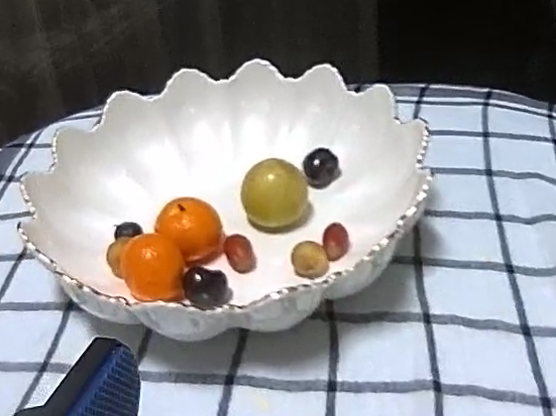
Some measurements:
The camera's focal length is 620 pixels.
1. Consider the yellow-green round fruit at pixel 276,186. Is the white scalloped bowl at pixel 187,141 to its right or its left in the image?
left
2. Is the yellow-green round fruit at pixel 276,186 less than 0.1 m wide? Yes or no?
yes
